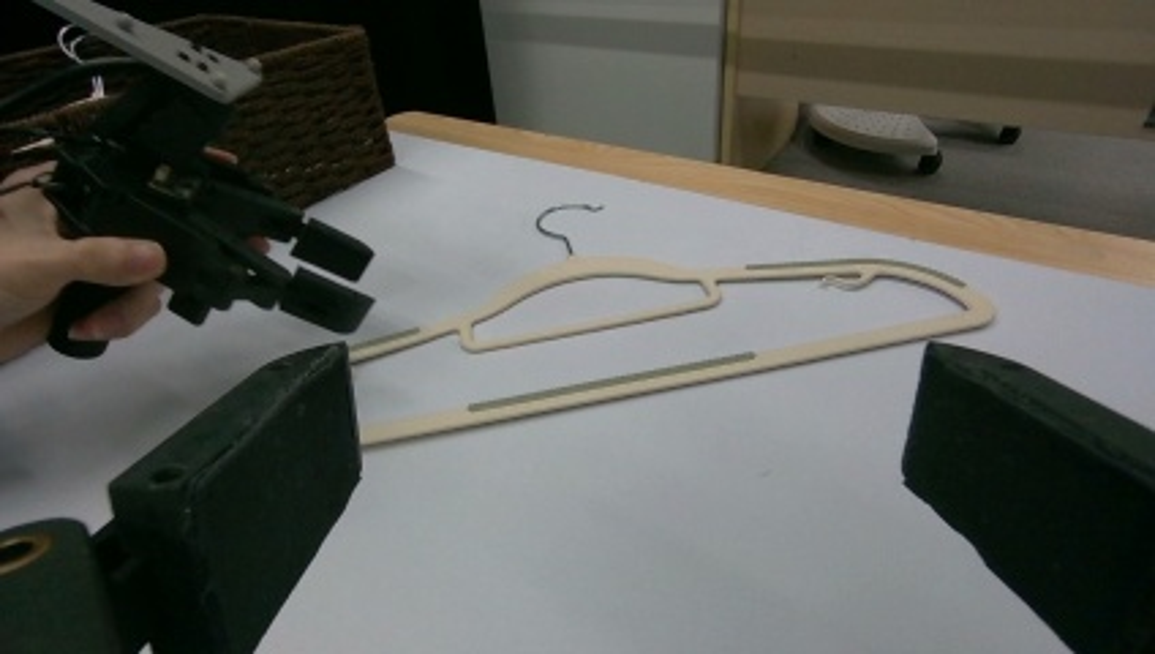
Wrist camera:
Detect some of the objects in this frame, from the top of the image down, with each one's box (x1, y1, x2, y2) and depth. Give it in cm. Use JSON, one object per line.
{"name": "brown wicker basket", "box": [0, 16, 395, 207], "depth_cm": 47.8}
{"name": "beige clothes hanger", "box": [351, 256, 994, 444], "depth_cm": 35.5}

